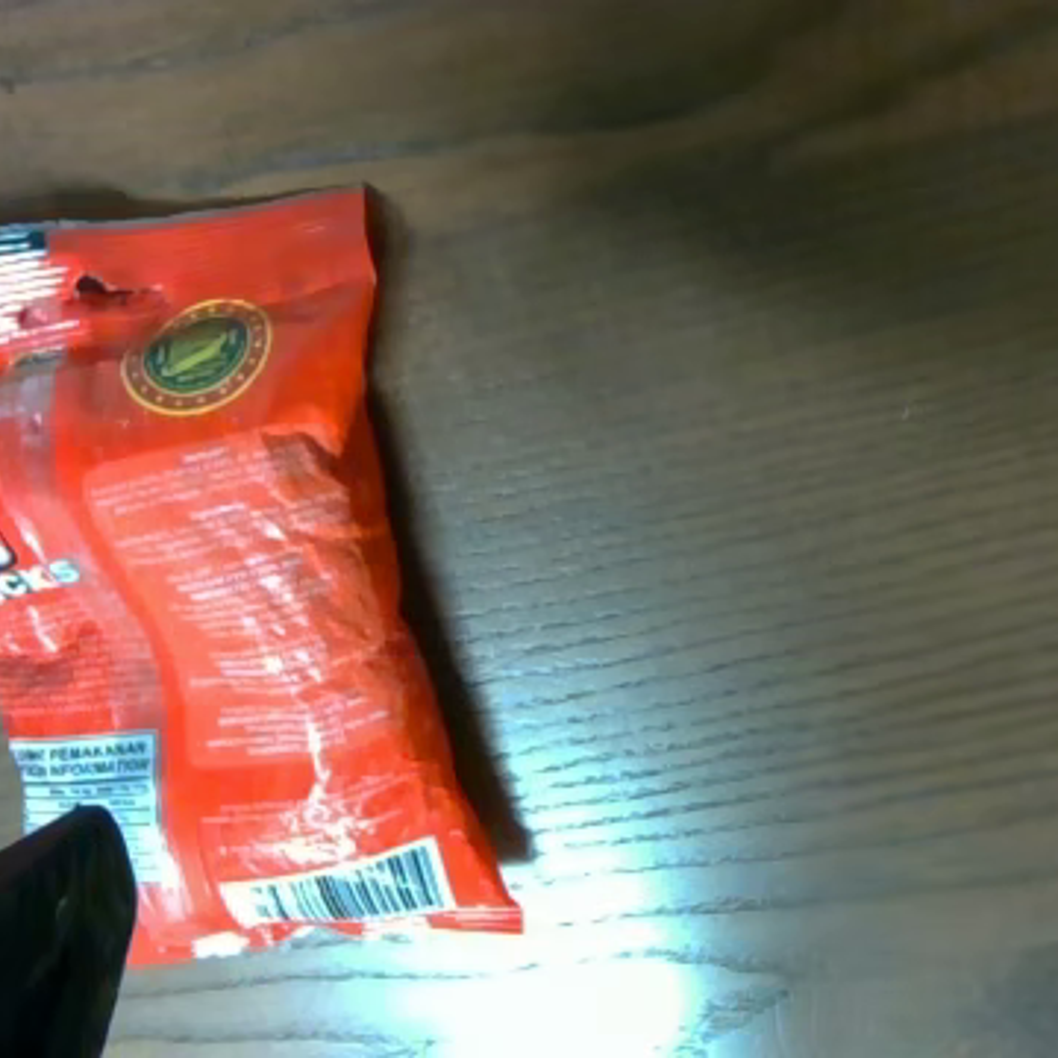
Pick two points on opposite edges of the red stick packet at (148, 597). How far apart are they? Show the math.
Actual size ≈ 15.2 cm
Edges: (68, 224), (225, 954)
Size in pixels = √((225 − 68)² + (954 − 224)²) = 747 px
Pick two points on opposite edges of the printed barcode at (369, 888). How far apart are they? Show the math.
Actual size ≈ 4.2 cm
Edges: (237, 918), (441, 873)
Size in pixels = √((441 − 237)² + (918 − 873)²) = 209 px
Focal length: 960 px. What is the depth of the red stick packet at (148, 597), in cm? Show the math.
Depth = focal length × actual size ÷ size in pixels = 960 × 15.2 ÷ 747 = 19.5 cm
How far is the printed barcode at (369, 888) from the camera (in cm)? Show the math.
Depth = focal length × actual size ÷ size in pixels = 960 × 4.2 ÷ 209 = 19.3 cm
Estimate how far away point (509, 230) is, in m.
0.201
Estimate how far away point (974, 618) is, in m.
0.208
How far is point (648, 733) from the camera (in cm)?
21.4
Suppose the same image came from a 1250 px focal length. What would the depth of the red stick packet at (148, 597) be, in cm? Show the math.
Depth = focal length × actual size ÷ size in pixels = 1250 × 15.2 ÷ 747 = 25.4 cm
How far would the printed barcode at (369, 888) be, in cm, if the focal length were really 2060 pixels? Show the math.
Depth = focal length × actual size ÷ size in pixels = 2060 × 4.2 ÷ 209 = 41.4 cm
